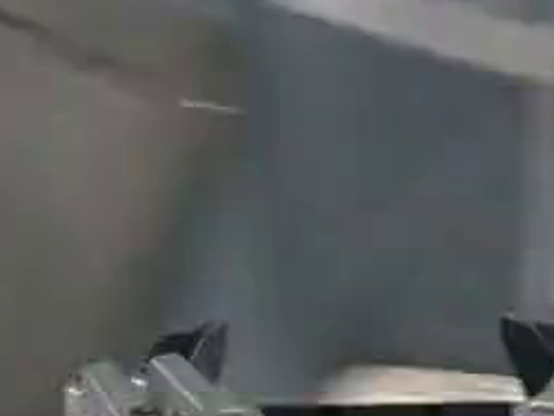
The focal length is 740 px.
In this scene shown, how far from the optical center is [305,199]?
0.53 m

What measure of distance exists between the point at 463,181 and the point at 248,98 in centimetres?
16.6

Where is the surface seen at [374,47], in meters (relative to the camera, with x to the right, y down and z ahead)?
(0.071, -0.115, 0.520)

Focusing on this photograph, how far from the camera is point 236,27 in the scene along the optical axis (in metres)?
0.53

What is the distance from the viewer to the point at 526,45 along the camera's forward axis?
0.50 metres

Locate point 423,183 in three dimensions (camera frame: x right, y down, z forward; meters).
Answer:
(0.106, -0.018, 0.522)

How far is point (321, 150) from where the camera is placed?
530 millimetres

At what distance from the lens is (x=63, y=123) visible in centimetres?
54.1

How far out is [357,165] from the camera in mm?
527

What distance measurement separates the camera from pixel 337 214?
0.53 meters

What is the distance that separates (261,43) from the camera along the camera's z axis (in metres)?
0.53

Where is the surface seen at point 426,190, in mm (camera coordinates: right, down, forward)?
(108, -13, 522)

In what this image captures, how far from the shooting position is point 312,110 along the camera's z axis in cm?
53.1
